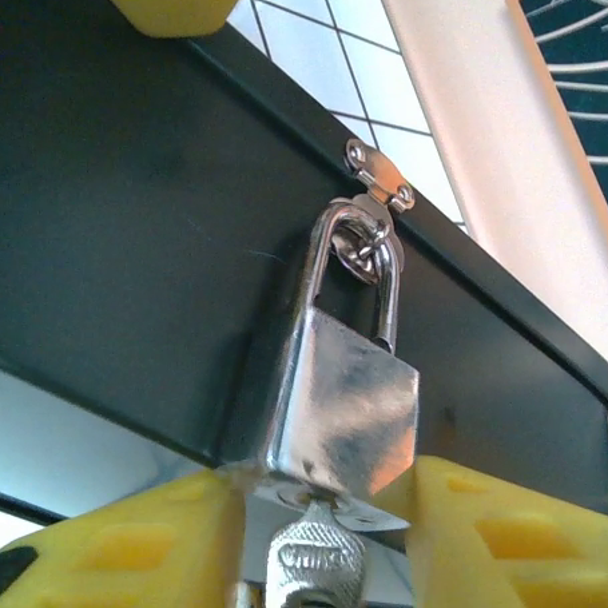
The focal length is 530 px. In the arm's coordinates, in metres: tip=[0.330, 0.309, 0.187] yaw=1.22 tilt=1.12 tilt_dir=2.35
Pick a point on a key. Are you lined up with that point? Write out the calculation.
Key: pixel (317, 559)
Going straight down, the gripper lands at: (321, 490)
Gap right in the image ~ -0.009 m
Gap up in the image ~ -0.012 m
Image right, in the arm's axes = (cos(yaw), sin(yaw)) = (cos(1.22), sin(1.22)) = (0.344, 0.939)
Image up, in the arm's axes = (-sin(yaw), cos(yaw)) = (-0.939, 0.344)
Move = gap right * image right + gap up * image up = -0.009 * (0.344, 0.939) + (-0.012) * (-0.939, 0.344) = (0.008, -0.013) m
Goal = tip + move = (0.330, 0.309) + (0.008, -0.013) = (0.338, 0.296) m
Distance to move = sqrt(0.008**2 + (-0.013)**2) = 0.015 m
Lined up (within 0.02 m)? 0.015 < 0.02, so yes
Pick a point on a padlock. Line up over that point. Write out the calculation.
Padlock: pixel (345, 404)
Going straight down, the gripper lands at: (321, 490)
Gap right in the image ~ -0.008 m (measured in the arm's xy plane; from this camera angle, the point appears right of the landing spot)
Gap up in the image ~ 0.010 m
Image right, in the arm's axes = (cos(yaw), sin(yaw)) = (cos(1.22), sin(1.22)) = (0.344, 0.939)
Image up, in the arm's axes = (-sin(yaw), cos(yaw)) = (-0.939, 0.344)
Move = gap right * image right + gap up * image up = -0.008 * (0.344, 0.939) + 0.010 * (-0.939, 0.344) = (-0.012, -0.004) m
Goal = tip + move = (0.330, 0.309) + (-0.012, -0.004) = (0.318, 0.305) m
Distance to move = sqrt((-0.012)**2 + (-0.004)**2) = 0.013 m
Lined up already (within 0.02 m)? 0.013 < 0.02, so yes
